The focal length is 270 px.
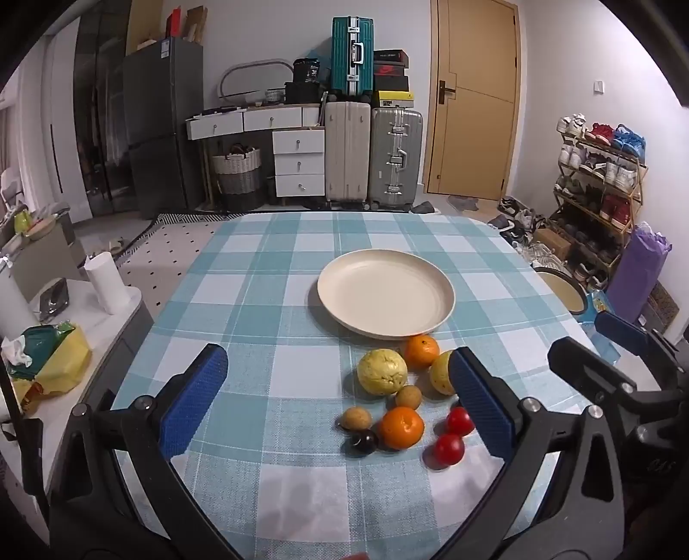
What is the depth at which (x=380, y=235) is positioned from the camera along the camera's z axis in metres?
0.565

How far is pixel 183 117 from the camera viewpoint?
4.828ft

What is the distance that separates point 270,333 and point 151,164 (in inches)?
79.39

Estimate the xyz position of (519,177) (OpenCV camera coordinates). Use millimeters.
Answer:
(1787, -910, 2040)

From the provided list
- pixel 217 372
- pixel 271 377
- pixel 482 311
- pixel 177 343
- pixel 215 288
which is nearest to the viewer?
pixel 217 372

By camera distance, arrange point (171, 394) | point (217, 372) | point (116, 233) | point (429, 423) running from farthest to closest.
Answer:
point (116, 233) > point (429, 423) > point (217, 372) > point (171, 394)

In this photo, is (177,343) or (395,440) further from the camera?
(177,343)

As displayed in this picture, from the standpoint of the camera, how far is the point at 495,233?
1.990 feet

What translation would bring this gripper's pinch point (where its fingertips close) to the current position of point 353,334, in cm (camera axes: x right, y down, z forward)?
(2.0, 4.9, 20.5)

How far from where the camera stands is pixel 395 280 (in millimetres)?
425

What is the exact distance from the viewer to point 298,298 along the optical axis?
0.393m

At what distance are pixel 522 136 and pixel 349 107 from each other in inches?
70.46

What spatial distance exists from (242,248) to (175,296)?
17.5 cm

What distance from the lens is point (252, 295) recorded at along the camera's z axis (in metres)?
0.395

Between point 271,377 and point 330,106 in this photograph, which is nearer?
point 271,377

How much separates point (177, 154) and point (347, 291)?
1853 millimetres

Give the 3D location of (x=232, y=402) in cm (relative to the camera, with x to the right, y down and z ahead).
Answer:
(-11.5, 14.4, 24.5)

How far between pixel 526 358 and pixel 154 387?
48.7 centimetres

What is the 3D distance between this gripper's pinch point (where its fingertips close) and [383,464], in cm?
16.5

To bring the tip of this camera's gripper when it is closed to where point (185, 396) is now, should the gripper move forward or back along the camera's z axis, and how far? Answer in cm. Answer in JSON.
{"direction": "back", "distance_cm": 6.1}

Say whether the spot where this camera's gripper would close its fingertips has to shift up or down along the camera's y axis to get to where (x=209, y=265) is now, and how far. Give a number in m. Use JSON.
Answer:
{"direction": "up", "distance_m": 0.043}

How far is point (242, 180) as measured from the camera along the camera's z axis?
170.7cm

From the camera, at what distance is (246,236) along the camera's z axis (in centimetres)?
55.4

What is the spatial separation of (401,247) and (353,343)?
0.880 feet

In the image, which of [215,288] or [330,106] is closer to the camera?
[215,288]

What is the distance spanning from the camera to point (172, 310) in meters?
0.356

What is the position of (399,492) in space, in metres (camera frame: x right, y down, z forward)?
(0.055, 0.198, 0.169)
